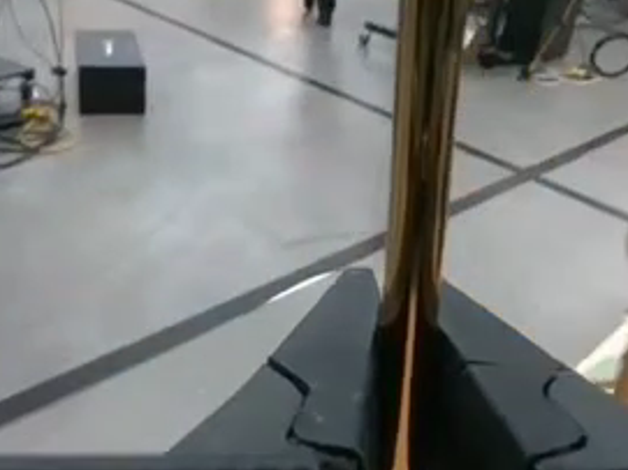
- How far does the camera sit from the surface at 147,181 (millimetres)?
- About 2689 mm from the camera.
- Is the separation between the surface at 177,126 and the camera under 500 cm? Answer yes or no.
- Yes
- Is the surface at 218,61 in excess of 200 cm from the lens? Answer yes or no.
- Yes
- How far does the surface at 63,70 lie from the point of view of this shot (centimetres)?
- It's roughly 324 cm from the lens.
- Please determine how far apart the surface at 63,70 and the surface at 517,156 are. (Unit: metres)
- About 2.01 m.
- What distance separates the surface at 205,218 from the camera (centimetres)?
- I'd say 250 cm.
